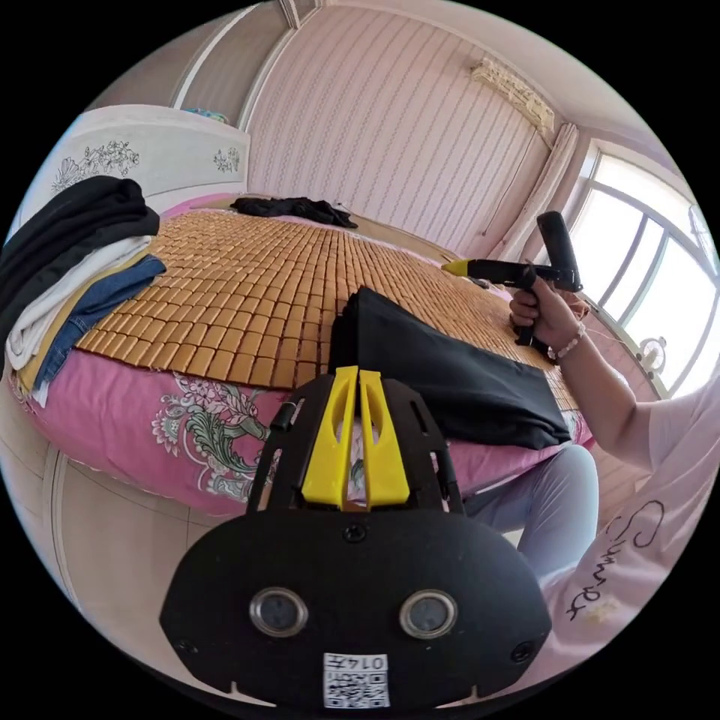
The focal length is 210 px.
For point (251,422) versus point (424,316), closer to the camera is point (251,422).
The image puts point (397,279) at a depth of 66.9 cm.
From the viewpoint of this photo, point (312,340) is 30.9 cm away.
Measured from the camera, point (518,235) is 176.8 cm away.
As for point (219,418) and point (244,532), the farther away is point (219,418).
Point (312,340) and point (251,422) are 15.1 cm apart.
